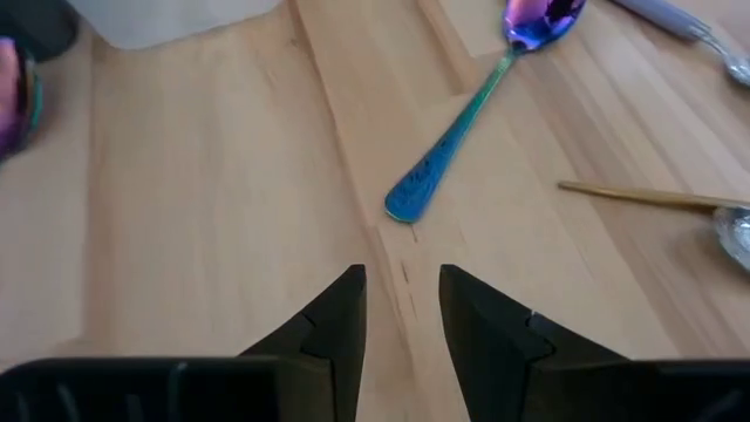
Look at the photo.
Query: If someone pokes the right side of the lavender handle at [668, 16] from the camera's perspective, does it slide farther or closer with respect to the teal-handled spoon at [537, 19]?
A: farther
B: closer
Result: B
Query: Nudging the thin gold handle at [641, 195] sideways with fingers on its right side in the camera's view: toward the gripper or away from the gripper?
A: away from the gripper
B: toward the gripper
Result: B
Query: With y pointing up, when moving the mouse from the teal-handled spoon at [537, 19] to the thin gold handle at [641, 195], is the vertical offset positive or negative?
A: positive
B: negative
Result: B
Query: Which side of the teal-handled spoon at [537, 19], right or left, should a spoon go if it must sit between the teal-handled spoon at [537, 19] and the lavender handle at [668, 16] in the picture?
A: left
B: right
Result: B
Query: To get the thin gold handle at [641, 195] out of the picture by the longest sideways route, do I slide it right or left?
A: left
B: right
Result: A
